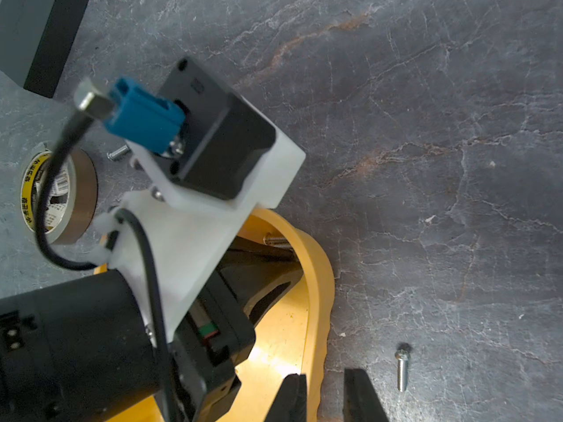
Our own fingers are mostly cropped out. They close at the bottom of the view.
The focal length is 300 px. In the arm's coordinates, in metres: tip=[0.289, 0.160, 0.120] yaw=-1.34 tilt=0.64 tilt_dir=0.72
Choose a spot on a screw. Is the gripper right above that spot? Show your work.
Screw: at (400, 354)
Going straight down, the gripper lands at: (382, 325)
Gap right in the image ≈ 0.013 m
Gap up in the image ≈ -0.015 m
Image right, in the arm's axes = (cos(yaw), sin(yaw)) = (cos(-1.34), sin(-1.34)) = (0.229, -0.973)
Image up, in the arm's axes = (-sin(yaw), cos(yaw)) = (0.973, 0.229)
Move = gap right × image right + gap up × image up = 0.013 × (0.229, -0.973) + (-0.015) × (0.973, 0.229) = (-0.012, -0.016) m
New position = tip + move = (0.289, 0.160) + (-0.012, -0.016) = (0.277, 0.144) m
Length of the move = √((-0.012)² + (-0.016)²) = 0.02000 m
Lined up (within 0.02 m)? 0.02000 ≥ 0.02, so no
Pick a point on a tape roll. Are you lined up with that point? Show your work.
Tape roll: at (70, 208)
Going straight down, the gripper lands at: (382, 325)
Gap right in the image ≈ -0.296 m
Gap up in the image ≈ 0.084 m
Image right, in the arm's axes = (cos(yaw), sin(yaw)) = (cos(-1.34), sin(-1.34)) = (0.229, -0.973)
Image up, in the arm's axes = (-sin(yaw), cos(yaw)) = (0.973, 0.229)
Move = gap right × image right + gap up × image up = -0.296 × (0.229, -0.973) + 0.084 × (0.973, 0.229) = (0.014, 0.307) m
New position = tip + move = (0.289, 0.160) + (0.014, 0.307) = (0.303, 0.467) m
Length of the move = √(0.014² + 0.307²) = 0.307 m
Lined up (within 0.02 m)? 0.307 ≥ 0.02, so no
